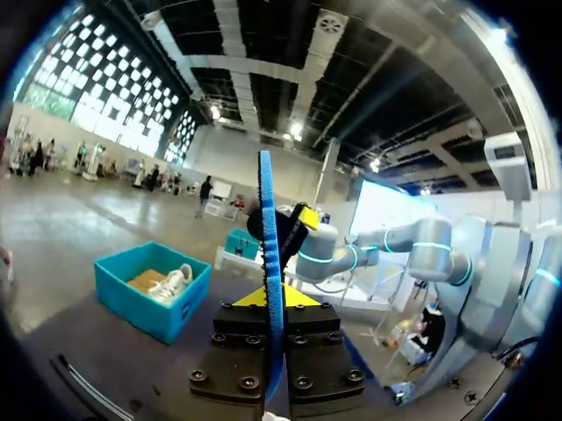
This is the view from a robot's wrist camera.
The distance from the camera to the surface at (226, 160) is 836 centimeters.
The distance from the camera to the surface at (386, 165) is 715 centimeters.
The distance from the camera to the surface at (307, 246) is 54 centimeters.
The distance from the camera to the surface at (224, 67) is 498 centimeters.
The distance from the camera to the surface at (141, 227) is 320 centimeters.
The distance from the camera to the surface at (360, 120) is 535 centimeters.
